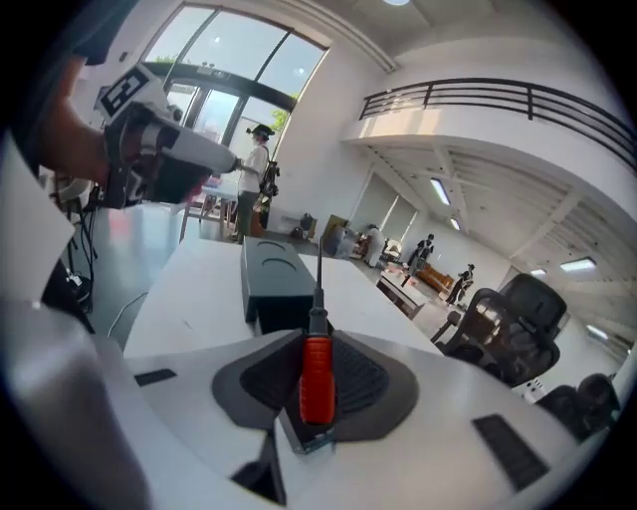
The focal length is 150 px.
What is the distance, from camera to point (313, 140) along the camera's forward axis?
104.00 inches

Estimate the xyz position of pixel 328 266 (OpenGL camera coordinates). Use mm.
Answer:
(33, -44, -616)

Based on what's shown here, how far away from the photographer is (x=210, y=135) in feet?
6.364

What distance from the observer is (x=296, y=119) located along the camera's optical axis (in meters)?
2.277

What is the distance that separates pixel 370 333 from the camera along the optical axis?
0.355 metres

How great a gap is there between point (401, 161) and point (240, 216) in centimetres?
368.0

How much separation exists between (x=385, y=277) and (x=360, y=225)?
3.035 meters

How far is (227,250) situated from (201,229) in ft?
7.245

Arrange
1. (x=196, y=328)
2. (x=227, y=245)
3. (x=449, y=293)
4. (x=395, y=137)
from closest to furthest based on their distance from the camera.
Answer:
1. (x=196, y=328)
2. (x=227, y=245)
3. (x=395, y=137)
4. (x=449, y=293)

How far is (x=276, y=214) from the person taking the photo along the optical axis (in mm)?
3159

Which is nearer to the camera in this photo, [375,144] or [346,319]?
[346,319]

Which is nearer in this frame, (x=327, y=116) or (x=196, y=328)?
(x=196, y=328)

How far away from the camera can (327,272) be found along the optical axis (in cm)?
56.6

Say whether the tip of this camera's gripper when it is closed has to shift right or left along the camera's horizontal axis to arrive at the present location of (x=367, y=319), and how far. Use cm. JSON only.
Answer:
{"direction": "right", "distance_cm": 14.2}

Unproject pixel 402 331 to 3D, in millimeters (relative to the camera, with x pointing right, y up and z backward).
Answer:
(252, -233, -402)

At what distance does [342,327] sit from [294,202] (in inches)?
127.43

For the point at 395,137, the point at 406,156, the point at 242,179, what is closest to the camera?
the point at 242,179

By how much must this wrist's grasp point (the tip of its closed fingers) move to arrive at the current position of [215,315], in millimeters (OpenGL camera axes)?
(-193, -60, -133)

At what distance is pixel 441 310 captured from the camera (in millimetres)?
3557

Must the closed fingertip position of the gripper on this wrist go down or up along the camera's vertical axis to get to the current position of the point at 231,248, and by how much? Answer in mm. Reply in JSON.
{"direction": "up", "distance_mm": 77}

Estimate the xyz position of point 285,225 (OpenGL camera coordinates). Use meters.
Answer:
(-0.833, 0.702, -3.392)

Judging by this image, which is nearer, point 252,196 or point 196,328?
point 196,328

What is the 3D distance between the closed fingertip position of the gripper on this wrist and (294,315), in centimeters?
21.1

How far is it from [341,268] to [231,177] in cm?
309.6

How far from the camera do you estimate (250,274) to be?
0.277 metres

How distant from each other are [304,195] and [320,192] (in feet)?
1.382

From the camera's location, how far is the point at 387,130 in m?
1.861
